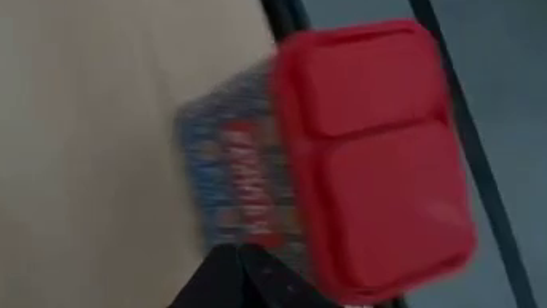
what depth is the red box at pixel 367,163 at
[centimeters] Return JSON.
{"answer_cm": 12.5}
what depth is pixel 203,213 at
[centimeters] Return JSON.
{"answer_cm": 18.0}
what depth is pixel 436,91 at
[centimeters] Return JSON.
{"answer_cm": 13.9}
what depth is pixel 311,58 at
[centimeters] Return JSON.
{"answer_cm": 12.2}
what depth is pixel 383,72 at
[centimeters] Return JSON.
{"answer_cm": 13.1}
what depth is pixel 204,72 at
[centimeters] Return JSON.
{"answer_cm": 19.1}
